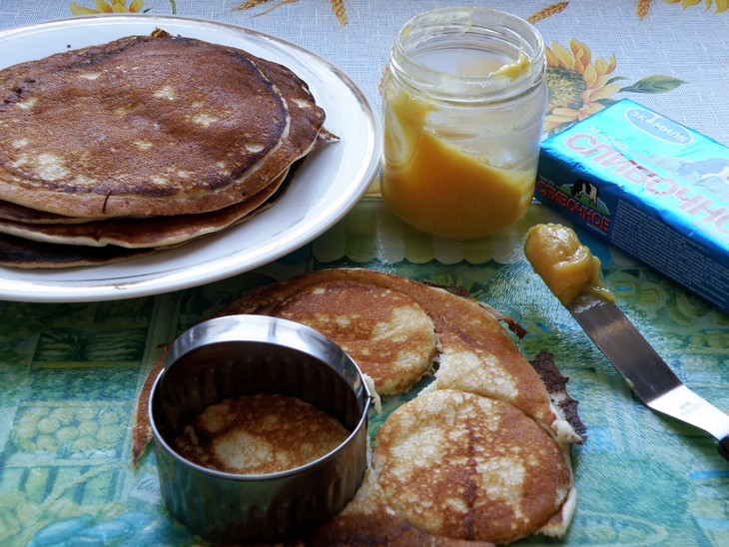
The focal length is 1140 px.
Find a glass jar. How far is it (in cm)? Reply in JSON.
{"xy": [462, 122], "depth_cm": 47.5}
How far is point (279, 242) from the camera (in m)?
0.464
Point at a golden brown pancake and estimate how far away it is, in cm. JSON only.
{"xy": [444, 424], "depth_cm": 42.1}
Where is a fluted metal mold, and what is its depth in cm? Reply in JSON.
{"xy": [246, 373], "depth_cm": 42.1}
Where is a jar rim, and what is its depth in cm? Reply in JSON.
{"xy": [480, 37], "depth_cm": 51.1}
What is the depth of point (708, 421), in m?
0.426
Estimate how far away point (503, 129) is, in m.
0.479
